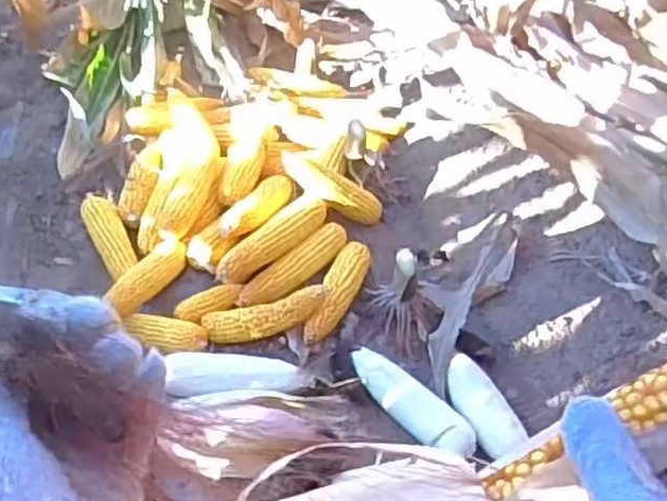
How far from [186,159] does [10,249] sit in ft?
1.01

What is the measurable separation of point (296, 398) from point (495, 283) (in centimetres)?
36.1

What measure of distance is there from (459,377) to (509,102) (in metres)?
0.54

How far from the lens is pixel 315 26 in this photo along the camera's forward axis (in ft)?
5.01

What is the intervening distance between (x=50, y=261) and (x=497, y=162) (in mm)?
746

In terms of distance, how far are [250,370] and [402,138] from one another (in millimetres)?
590

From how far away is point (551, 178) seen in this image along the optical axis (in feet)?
3.98

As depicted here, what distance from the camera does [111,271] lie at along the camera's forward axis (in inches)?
42.33

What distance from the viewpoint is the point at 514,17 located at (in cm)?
125.9

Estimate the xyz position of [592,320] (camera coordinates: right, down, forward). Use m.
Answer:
(0.364, 0.098, 1.020)

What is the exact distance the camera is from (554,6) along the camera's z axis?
133.7 centimetres

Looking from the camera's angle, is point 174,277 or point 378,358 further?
point 174,277

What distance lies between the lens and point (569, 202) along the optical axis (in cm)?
116.5

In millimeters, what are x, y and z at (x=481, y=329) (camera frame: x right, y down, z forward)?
(217, 116, 1057)

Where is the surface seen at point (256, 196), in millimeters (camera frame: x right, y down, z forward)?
(-119, -82, 1131)

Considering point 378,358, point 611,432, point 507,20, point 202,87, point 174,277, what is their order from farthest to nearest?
point 202,87 → point 507,20 → point 174,277 → point 378,358 → point 611,432

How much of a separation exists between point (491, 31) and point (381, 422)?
748 mm

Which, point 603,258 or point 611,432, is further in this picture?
point 603,258

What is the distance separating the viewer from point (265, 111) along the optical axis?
1.34 metres

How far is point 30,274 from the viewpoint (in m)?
1.11

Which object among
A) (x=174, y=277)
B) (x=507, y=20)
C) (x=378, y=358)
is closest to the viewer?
(x=378, y=358)

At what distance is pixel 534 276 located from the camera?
1089mm

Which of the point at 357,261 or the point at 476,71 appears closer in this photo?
the point at 357,261
